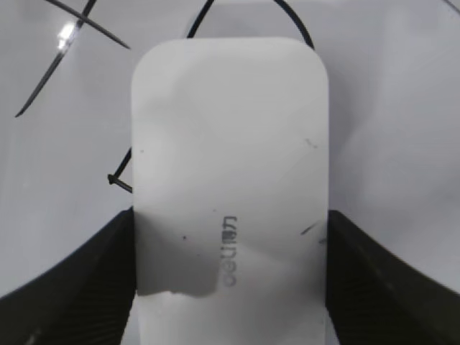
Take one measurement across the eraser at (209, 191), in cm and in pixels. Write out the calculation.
True span ~ 5.9 cm
Endpoints: (134, 191), (328, 191)
Span in the image = 328 - 134 = 194 px
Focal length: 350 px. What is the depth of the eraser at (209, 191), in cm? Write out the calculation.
Depth = focal length * true span / span in the image = 350 * 5.9 / 194 = 10.6 cm
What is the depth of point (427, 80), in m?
0.134
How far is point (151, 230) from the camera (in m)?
0.110
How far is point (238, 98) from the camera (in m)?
0.105
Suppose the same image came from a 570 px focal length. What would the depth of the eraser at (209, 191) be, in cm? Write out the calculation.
Depth = focal length * true span / span in the image = 570 * 5.9 / 194 = 17.3 cm
